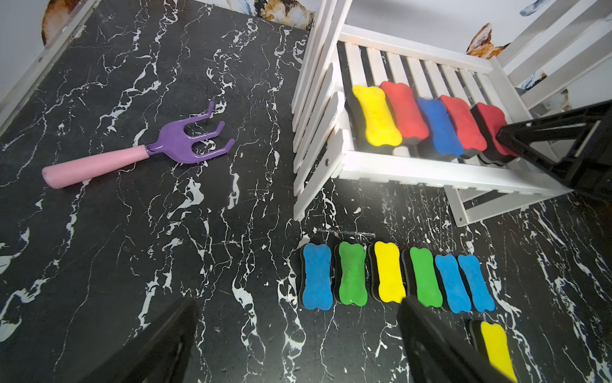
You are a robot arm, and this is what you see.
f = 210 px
Give me the side offset to the pink handle, measured from the fingertips. Answer in a sentence.
Centering the tool tip on the pink handle calls for a sideways translation of 27.0 centimetres left.
Is the yellow eraser at column 383, row 133 positioned less than 20 centimetres from the arm's fingertips? Return a boolean.
true
Going 8 centimetres along the direction the fingers point: short of the pink handle still? Return a boolean.
true
